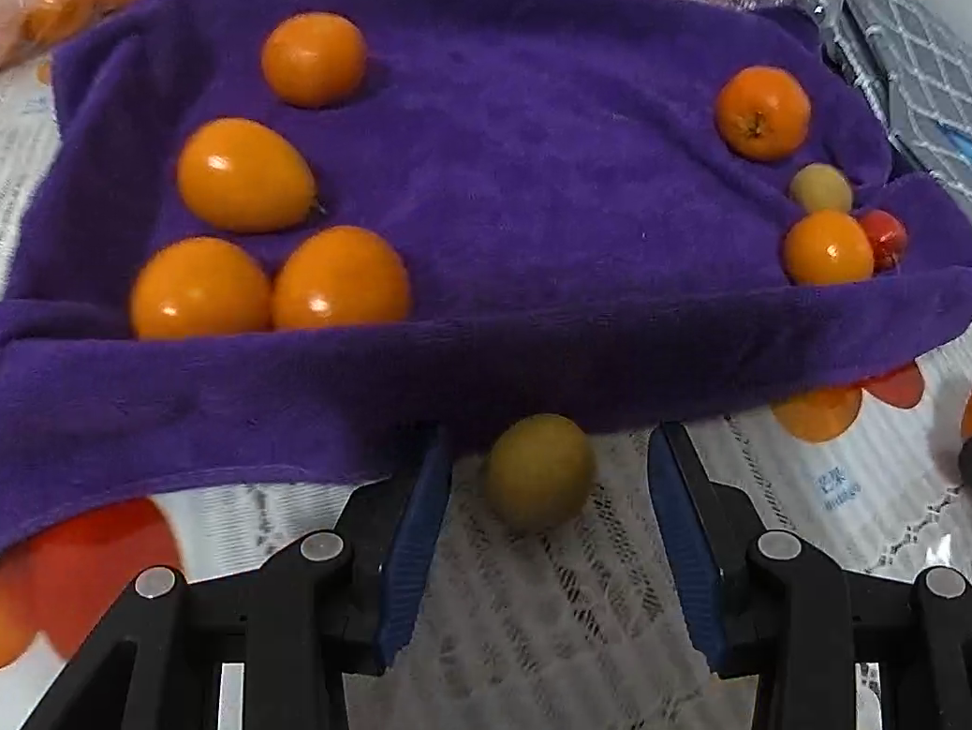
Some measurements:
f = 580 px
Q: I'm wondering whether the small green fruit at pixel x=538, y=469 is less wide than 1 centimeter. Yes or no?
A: no
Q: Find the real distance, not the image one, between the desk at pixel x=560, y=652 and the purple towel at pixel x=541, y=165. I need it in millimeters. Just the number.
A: 157
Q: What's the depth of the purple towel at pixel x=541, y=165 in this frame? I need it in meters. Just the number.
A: 0.204
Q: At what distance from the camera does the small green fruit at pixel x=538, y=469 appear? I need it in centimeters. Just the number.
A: 11.3
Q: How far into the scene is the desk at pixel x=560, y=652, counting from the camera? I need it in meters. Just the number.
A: 0.106
